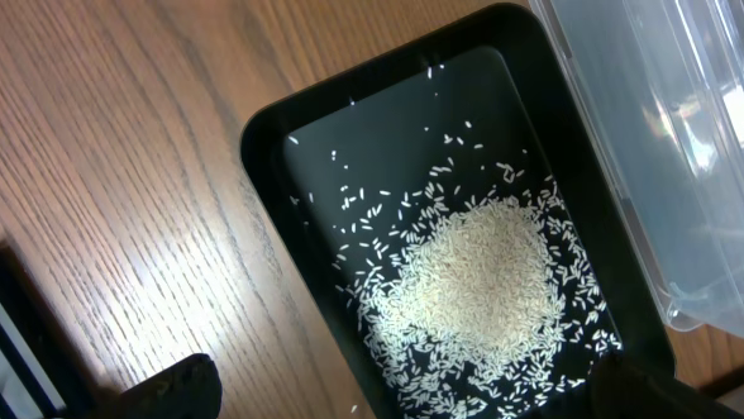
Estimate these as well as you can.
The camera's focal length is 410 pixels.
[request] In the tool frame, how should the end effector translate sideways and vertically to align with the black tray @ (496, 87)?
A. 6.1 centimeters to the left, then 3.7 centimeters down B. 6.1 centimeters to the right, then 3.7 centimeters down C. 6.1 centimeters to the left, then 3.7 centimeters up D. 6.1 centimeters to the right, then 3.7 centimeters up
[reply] D
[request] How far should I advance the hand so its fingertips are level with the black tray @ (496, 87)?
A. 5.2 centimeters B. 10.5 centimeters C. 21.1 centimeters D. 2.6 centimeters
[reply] C
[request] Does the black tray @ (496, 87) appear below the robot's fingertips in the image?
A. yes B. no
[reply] B
